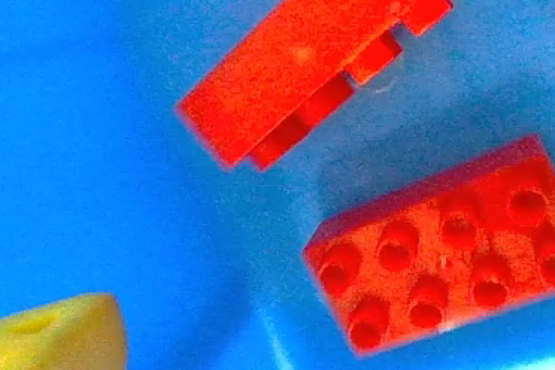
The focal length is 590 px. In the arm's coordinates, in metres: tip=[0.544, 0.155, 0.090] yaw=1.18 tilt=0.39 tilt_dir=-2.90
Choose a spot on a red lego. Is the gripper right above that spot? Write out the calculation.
Red lego: pixel (481, 239)
Where the gripper would land: (397, 219)
Gap right in the image: about 0.020 m
Gap up in the image: about -0.004 m
Image right, in the arm's axes = (cos(yaw), sin(yaw)) = (cos(1.18), sin(1.18)) = (0.381, 0.925)
Image up, in the arm's axes = (-sin(yaw), cos(yaw)) = (-0.925, 0.381)
Move = gap right * image right + gap up * image up = 0.020 * (0.381, 0.925) + (-0.004) * (-0.925, 0.381) = (0.011, 0.017) m
New position = tip + move = (0.544, 0.155) + (0.011, 0.017) = (0.555, 0.172) m
Length of the move = sqrt(0.011^2 + 0.017^2) = 0.02025 m
Lined up (within 0.02 m)? 0.02025 >= 0.02, so no
